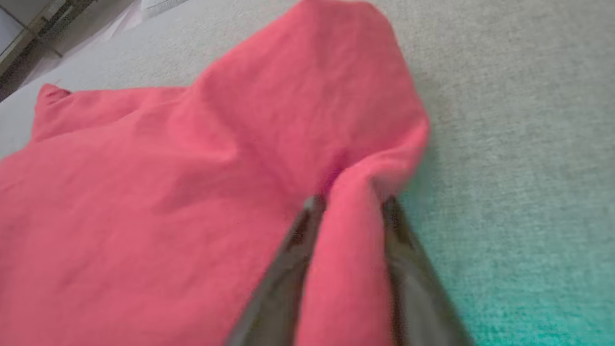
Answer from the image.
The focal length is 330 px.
Question: Tell me the distance between point [466, 6] and point [420, 207]. Measure in inches. Roughly is fine.
Answer: 4 inches

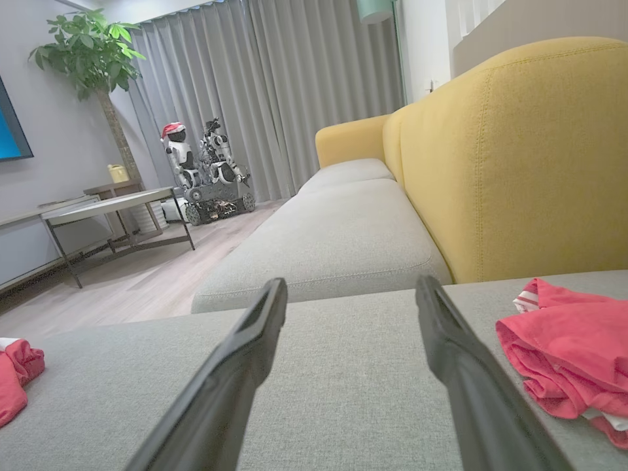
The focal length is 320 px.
Question: Tell me the distance between point [625, 354] and point [17, 311]. Measure in inches. Roughly is fine.
Answer: 105 inches

